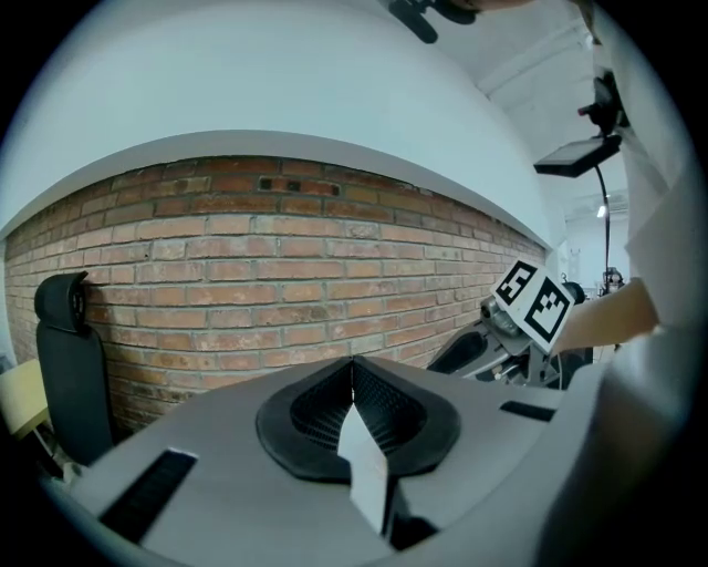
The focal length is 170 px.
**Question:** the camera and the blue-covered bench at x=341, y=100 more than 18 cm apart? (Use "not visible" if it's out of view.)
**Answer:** not visible

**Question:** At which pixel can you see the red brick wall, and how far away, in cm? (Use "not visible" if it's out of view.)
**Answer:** x=277, y=255, 40.6 cm

